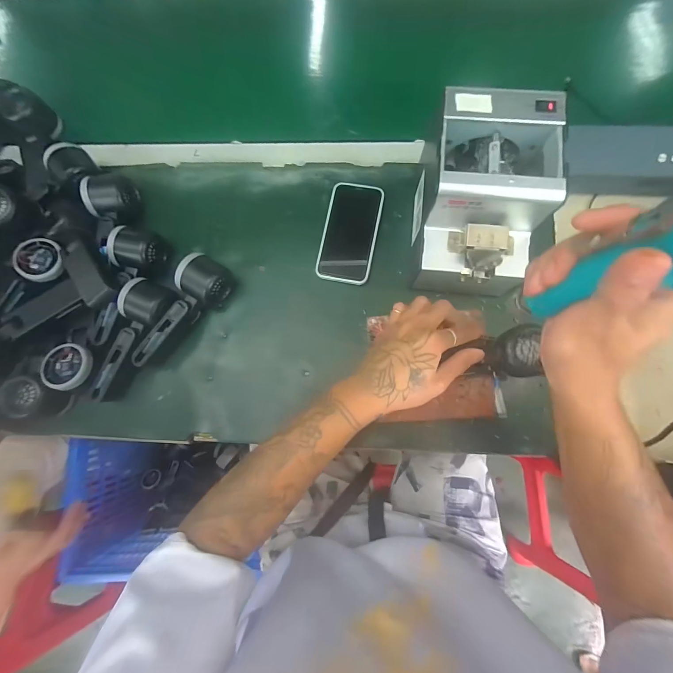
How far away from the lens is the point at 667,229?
164 mm

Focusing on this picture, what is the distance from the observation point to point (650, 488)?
10.42 inches

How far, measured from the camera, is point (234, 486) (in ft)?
1.093

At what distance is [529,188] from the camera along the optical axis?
12.70 inches

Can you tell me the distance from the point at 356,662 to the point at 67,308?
1.630ft

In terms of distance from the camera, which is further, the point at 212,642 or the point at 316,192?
the point at 316,192

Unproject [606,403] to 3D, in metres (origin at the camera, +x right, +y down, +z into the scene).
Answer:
(0.204, 0.050, 0.250)

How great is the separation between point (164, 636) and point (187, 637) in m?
0.016

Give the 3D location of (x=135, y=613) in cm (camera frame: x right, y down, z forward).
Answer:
(-15.9, 21.9, 26.1)

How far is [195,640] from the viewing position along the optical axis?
251mm

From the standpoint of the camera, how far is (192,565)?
29.0 cm

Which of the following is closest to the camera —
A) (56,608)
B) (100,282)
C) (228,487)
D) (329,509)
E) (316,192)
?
(228,487)

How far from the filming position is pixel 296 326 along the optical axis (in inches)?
18.71

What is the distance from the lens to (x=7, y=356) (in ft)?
1.324

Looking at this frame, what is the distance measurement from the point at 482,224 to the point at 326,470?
47.1 cm

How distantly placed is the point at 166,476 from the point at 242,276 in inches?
32.45

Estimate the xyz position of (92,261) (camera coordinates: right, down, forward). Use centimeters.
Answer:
(-30.0, -9.2, 40.7)

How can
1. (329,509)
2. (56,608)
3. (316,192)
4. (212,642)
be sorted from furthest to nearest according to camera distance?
(56,608), (329,509), (316,192), (212,642)

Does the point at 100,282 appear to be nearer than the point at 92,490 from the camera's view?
Yes

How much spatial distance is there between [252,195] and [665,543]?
0.572 meters

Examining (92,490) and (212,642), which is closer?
(212,642)

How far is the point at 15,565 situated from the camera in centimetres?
44.1

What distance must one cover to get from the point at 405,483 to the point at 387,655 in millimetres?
318
